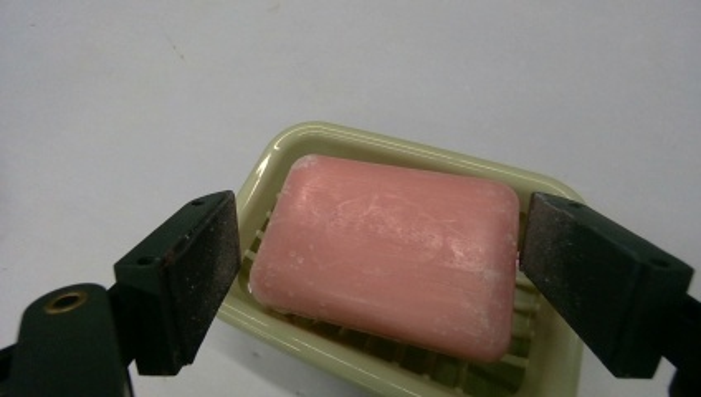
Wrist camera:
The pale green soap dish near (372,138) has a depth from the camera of 14.1 cm.
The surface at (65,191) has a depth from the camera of 19.8 cm.
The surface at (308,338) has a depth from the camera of 10.9 cm.
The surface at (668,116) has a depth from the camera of 16.2 cm.
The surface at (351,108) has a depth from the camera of 19.4 cm.
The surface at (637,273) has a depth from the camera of 6.3 cm.
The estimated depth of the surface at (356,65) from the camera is 20.9 cm.
